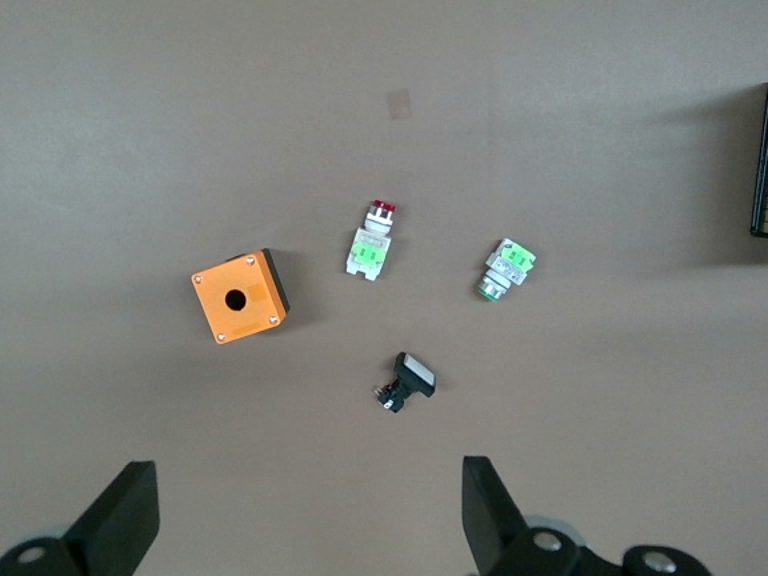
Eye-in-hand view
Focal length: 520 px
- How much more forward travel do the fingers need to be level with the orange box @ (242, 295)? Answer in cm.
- 36.4 centimetres
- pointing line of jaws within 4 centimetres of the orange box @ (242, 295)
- Nope
